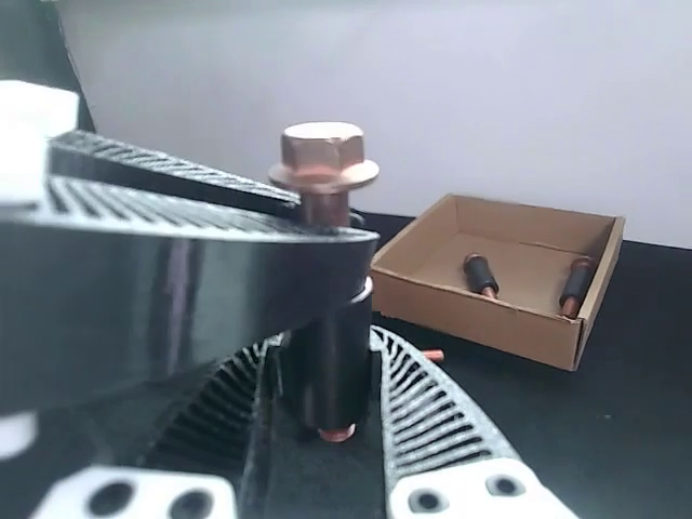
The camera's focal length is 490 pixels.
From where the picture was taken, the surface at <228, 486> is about 2.9 in away.
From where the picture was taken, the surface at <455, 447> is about 3.4 in away.
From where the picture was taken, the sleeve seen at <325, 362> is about 4.5 in away.
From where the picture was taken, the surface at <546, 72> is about 16.4 in away.
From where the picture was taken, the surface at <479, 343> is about 14.2 in away.
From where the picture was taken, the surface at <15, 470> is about 12.1 in away.
